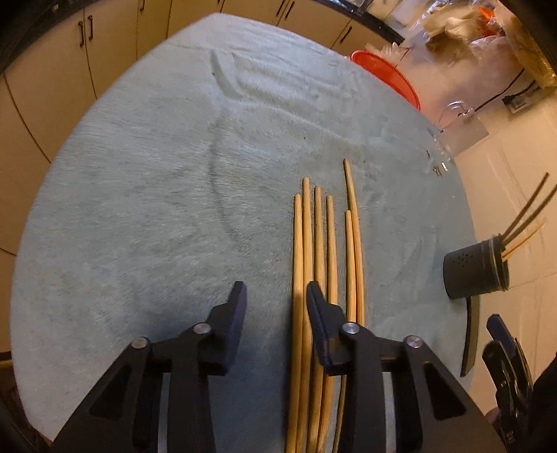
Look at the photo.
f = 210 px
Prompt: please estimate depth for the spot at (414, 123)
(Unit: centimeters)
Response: 36.0 centimeters

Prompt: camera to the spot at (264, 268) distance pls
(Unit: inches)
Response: 5.8 inches

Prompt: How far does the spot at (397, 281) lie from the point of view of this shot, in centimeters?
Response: 19.2 centimeters

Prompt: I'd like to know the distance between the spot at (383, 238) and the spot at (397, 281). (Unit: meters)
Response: 0.049 meters

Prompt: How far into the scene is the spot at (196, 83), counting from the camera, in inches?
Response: 6.9 inches

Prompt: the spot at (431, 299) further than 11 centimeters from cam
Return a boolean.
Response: true

